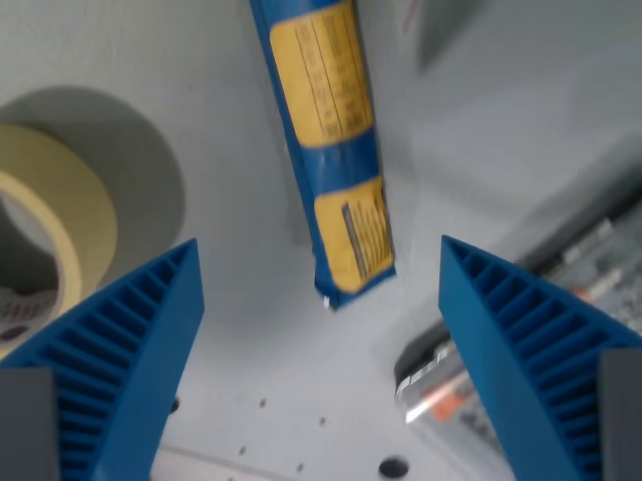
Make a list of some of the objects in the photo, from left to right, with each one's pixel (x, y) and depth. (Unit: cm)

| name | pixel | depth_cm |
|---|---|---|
| beige masking tape roll | [39, 172] | 24.8 |
| blue and yellow packet | [312, 48] | 23.0 |
| clear plastic package | [436, 396] | 31.6 |

